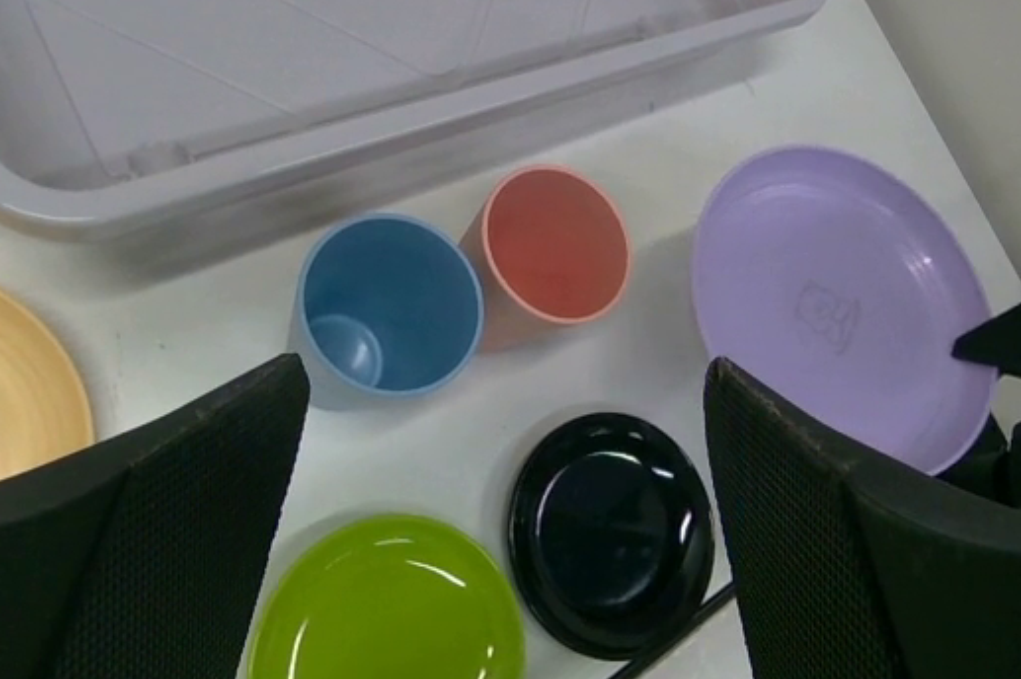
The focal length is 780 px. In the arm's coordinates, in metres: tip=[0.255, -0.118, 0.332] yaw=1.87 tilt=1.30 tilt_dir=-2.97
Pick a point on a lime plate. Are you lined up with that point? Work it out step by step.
Lime plate: at (386, 640)
Where the gripper would land if it went straight down: (273, 516)
Error right in the image ~ 0.068 m
Error up in the image ~ -0.063 m
Image right, in the arm's axes = (cos(yaw), sin(yaw)) = (cos(1.87), sin(1.87)) = (-0.295, 0.956)
Image up, in the arm's axes = (-sin(yaw), cos(yaw)) = (-0.956, -0.295)
Move = error right * image right + error up * image up = 0.068 * (-0.295, 0.956) + (-0.063) * (-0.956, -0.295) = (0.040, 0.084) m
Target = tip + move = (0.255, -0.118) + (0.040, 0.084) = (0.295, -0.034) m
Length of the move = sqrt(0.040**2 + 0.084**2) = 0.093 m
Lined up (within 0.02 m)? 0.093 >= 0.02, so no
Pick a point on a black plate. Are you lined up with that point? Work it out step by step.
Black plate: at (611, 531)
Where the gripper would land if it went straight down: (273, 516)
Error right in the image ~ 0.210 m
Error up in the image ~ 0.000 m
Image right, in the arm's axes = (cos(yaw), sin(yaw)) = (cos(1.87), sin(1.87)) = (-0.295, 0.956)
Image up, in the arm's axes = (-sin(yaw), cos(yaw)) = (-0.956, -0.295)
Move = error right * image right + error up * image up = 0.210 * (-0.295, 0.956) + 0.000 * (-0.956, -0.295) = (-0.062, 0.201) m
Target = tip + move = (0.255, -0.118) + (-0.062, 0.201) = (0.193, 0.083) m
Length of the move = sqrt((-0.062)**2 + 0.201**2) = 0.210 m
Lined up (within 0.02 m)? 0.210 >= 0.02, so no
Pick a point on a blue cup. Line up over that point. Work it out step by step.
Blue cup: at (388, 308)
Where the gripper would land if it went straight down: (273, 516)
Error right in the image ~ 0.044 m
Error up in the image ~ 0.111 m
Image right, in the arm's axes = (cos(yaw), sin(yaw)) = (cos(1.87), sin(1.87)) = (-0.295, 0.956)
Image up, in the arm's axes = (-sin(yaw), cos(yaw)) = (-0.956, -0.295)
Move = error right * image right + error up * image up = 0.044 * (-0.295, 0.956) + 0.111 * (-0.956, -0.295) = (-0.119, 0.009) m
Target = tip + move = (0.255, -0.118) + (-0.119, 0.009) = (0.136, -0.109) m
Length of the move = sqrt((-0.119)**2 + 0.009**2) = 0.119 m
Lined up already (within 0.02 m)? 0.119 >= 0.02, so no
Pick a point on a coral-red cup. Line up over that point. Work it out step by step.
Coral-red cup: at (555, 243)
Where the gripper would land if it went straight down: (273, 516)
Error right in the image ~ 0.131 m
Error up in the image ~ 0.153 m
Image right, in the arm's axes = (cos(yaw), sin(yaw)) = (cos(1.87), sin(1.87)) = (-0.295, 0.956)
Image up, in the arm's axes = (-sin(yaw), cos(yaw)) = (-0.956, -0.295)
Move = error right * image right + error up * image up = 0.131 * (-0.295, 0.956) + 0.153 * (-0.956, -0.295) = (-0.185, 0.080) m
Target = tip + move = (0.255, -0.118) + (-0.185, 0.080) = (0.070, -0.038) m
Length of the move = sqrt((-0.185)**2 + 0.080**2) = 0.202 m
Lined up already (within 0.02 m)? 0.202 >= 0.02, so no
